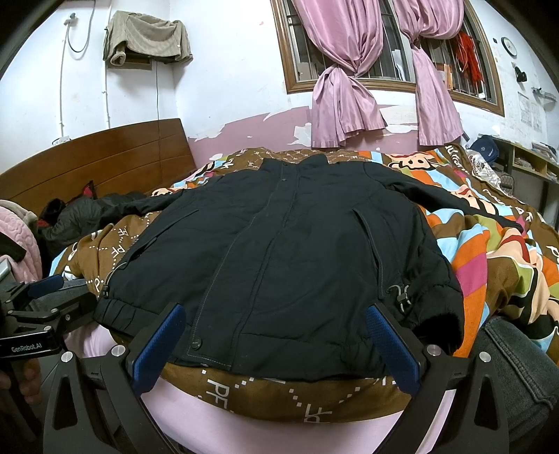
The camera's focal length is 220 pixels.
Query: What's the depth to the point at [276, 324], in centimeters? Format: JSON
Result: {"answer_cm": 19.0}
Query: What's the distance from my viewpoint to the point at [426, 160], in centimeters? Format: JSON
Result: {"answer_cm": 92.7}
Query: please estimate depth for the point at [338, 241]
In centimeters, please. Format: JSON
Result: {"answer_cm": 25.5}
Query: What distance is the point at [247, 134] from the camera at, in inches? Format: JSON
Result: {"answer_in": 56.1}
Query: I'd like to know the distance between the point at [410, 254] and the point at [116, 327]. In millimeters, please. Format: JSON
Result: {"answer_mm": 385}
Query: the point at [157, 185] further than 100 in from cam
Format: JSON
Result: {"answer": false}
